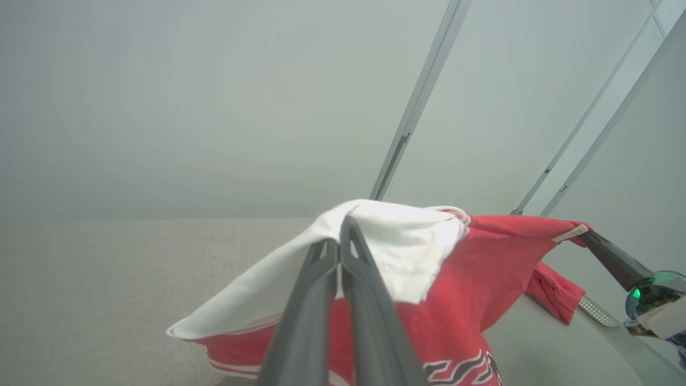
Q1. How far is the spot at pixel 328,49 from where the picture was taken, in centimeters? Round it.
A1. 59cm

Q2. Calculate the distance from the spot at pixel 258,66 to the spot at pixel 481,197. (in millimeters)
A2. 1072mm

